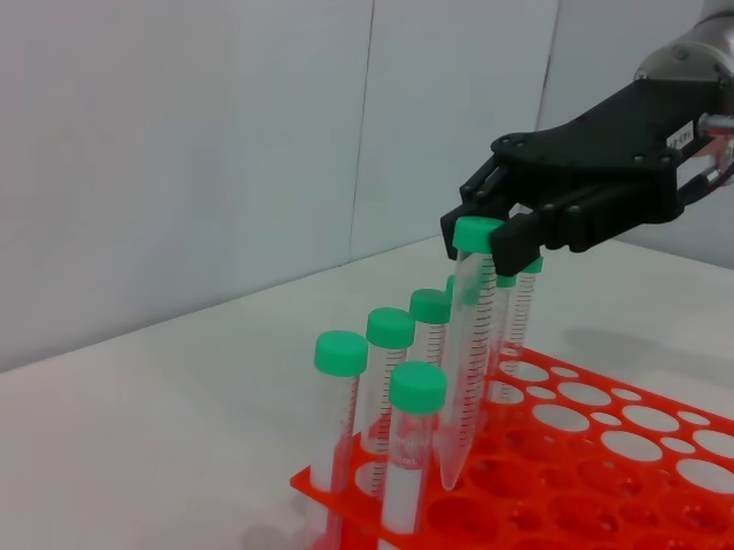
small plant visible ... no
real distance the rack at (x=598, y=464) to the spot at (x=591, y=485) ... 1.3 cm
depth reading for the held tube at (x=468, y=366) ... 31.1 cm
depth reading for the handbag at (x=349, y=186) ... handbag not found
